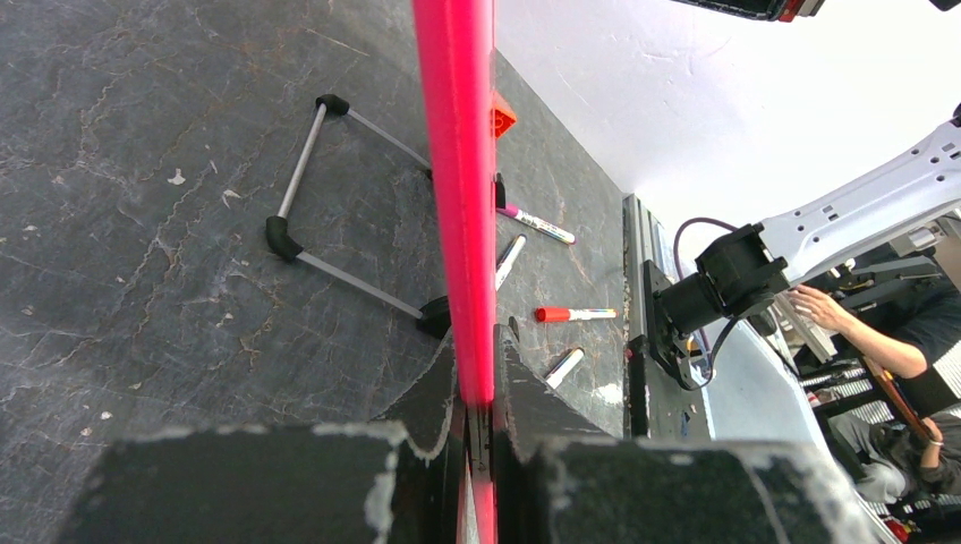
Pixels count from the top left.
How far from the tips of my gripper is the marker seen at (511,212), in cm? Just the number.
32.2
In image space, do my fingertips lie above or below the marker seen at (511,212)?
below
